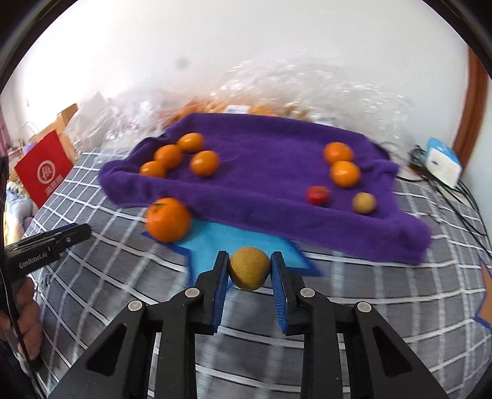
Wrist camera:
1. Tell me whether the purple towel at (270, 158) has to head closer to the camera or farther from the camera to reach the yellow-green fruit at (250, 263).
Closer.
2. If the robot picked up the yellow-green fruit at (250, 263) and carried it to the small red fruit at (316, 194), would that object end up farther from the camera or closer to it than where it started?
Farther.
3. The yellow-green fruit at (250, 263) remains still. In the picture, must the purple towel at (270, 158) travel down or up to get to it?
Down.
